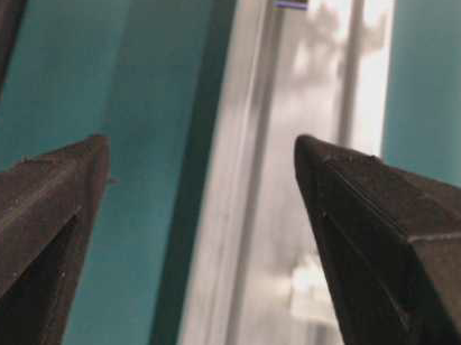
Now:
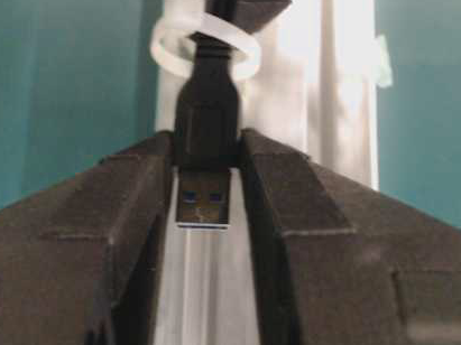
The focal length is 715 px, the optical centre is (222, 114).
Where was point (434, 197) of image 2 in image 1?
[424, 69]
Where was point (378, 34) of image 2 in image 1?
out of view
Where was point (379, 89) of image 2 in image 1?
out of view
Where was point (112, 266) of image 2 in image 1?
on the gripper
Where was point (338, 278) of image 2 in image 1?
on the gripper
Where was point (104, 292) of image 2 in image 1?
on the gripper
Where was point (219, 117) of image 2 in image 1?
out of view
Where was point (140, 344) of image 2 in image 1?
on the gripper
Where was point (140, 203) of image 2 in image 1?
on the gripper
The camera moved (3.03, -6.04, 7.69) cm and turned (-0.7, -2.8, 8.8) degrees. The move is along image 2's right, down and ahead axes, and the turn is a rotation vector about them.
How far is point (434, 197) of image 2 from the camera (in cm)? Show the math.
Match in image 1: (424, 69)
Lens distortion: small
With the camera's turn undone = (424, 69) rotated by (0.7, 2.8, -8.8) degrees = (452, 26)
Disparity in y = 26 - 197 = -171 px
Pixels from centre = 26 - 114 = -88 px
Depth = (focal length * move down - pixels from centre * move ahead) / disparity = (715 * (-6.04) - (-88) * 7.69) / (-171) = (-4318.6 - (-676.72)) / (-171) = -3641.88 / (-171) = 21.3 cm
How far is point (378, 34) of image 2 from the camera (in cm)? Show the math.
Match in image 1: out of view, so can't triangulate
Estimated depth ~ 22.7 cm
